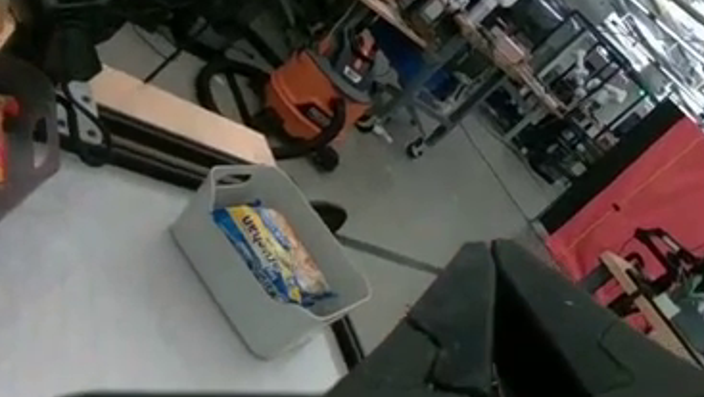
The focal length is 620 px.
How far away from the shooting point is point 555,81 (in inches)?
194.61

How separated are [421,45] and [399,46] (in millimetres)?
141

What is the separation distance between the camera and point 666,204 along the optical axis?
3.929 m

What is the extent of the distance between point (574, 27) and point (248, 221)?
4790 mm

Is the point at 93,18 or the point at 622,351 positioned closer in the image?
the point at 622,351

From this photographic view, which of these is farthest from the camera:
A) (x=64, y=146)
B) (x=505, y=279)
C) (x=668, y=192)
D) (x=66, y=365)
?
(x=668, y=192)

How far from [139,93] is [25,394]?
1.393 feet

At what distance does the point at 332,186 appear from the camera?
10.039ft

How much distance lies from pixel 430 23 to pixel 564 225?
1768 mm

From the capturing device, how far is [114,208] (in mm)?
631

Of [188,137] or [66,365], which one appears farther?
[188,137]

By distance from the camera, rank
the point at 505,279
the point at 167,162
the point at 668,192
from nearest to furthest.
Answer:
the point at 505,279 → the point at 167,162 → the point at 668,192

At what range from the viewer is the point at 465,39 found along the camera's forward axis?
369.2cm

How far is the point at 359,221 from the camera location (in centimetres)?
300.0

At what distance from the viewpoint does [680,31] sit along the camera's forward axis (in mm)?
4570

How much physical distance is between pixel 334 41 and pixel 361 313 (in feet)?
4.534

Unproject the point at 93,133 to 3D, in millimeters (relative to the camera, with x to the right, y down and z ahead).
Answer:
(-257, -67, 652)

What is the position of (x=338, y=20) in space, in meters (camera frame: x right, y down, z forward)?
(-0.067, -0.996, 3.434)

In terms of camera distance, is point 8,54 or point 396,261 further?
point 396,261

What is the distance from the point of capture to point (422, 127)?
14.253ft

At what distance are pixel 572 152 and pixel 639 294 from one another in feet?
8.971

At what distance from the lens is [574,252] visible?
4259mm

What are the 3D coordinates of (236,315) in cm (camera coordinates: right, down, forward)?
(-10.9, 11.3, 62.9)
